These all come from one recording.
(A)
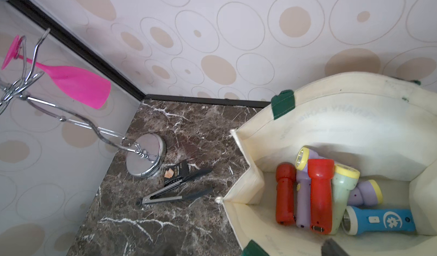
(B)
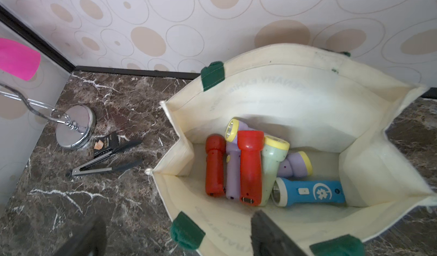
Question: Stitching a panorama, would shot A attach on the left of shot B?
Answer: yes

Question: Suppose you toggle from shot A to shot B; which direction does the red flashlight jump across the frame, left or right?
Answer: left

